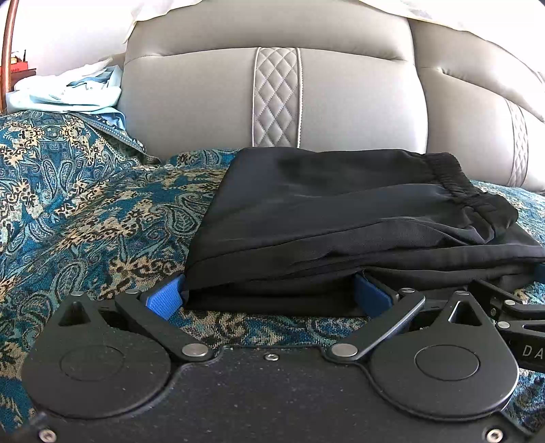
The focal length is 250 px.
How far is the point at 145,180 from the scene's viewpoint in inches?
14.08

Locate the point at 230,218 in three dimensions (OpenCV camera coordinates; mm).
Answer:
(-31, 2, 192)

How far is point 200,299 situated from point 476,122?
64.1 cm

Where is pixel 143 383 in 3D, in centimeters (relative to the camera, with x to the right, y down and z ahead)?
(-2.9, 3.9, 4.4)

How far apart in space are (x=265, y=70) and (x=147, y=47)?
0.299 m

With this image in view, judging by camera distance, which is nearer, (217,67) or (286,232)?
(286,232)

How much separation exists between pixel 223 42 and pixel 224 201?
1.360ft

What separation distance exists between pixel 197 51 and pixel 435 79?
0.535 meters

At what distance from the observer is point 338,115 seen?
429 millimetres

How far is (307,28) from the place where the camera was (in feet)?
1.351

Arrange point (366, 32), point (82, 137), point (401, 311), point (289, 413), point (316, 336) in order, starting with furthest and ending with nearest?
1. point (366, 32)
2. point (82, 137)
3. point (316, 336)
4. point (401, 311)
5. point (289, 413)

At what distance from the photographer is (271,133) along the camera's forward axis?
1.450 ft

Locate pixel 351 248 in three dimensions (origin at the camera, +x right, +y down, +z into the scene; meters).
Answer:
(0.046, 0.019, 0.140)

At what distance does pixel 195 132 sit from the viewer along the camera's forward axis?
45.0 cm

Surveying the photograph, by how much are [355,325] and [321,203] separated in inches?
4.21

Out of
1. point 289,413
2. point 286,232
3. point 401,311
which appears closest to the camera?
point 289,413

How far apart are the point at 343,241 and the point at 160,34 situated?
58.6cm

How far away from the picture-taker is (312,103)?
0.423 meters

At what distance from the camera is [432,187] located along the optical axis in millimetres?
223

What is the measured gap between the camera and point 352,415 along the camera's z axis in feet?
0.125

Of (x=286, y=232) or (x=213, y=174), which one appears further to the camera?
(x=213, y=174)

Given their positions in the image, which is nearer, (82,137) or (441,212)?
(441,212)

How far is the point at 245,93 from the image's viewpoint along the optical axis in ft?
1.386
